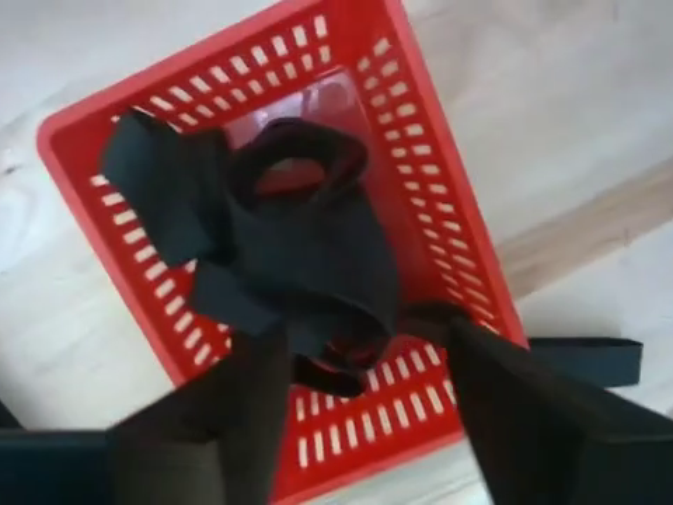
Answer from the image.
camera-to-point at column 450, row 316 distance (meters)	0.187
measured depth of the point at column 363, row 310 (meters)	0.163
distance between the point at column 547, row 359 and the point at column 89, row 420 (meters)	0.219
